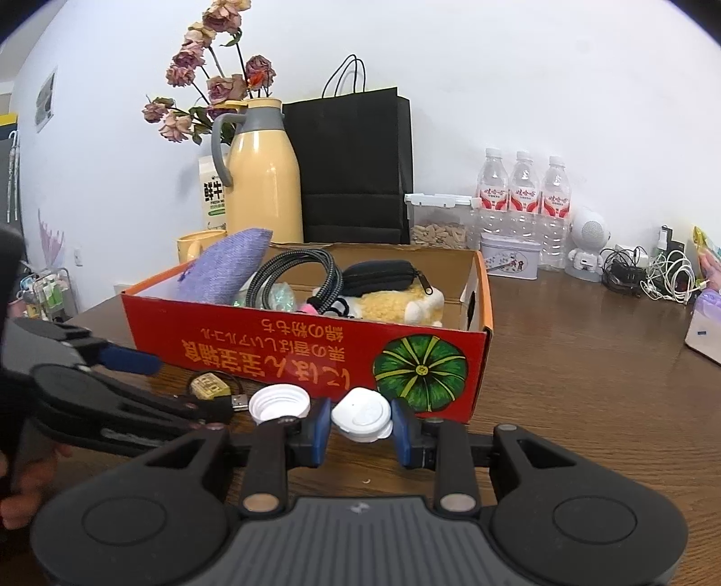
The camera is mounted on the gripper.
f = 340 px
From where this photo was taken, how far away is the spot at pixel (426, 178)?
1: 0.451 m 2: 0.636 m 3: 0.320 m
2
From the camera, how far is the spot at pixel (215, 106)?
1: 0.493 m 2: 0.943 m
1
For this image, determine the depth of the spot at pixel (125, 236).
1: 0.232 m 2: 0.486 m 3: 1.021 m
3
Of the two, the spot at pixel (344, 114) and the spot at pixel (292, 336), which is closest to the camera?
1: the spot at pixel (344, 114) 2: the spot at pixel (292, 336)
2
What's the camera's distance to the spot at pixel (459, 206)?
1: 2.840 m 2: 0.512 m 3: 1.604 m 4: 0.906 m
2
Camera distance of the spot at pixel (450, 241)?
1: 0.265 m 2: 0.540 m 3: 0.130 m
2
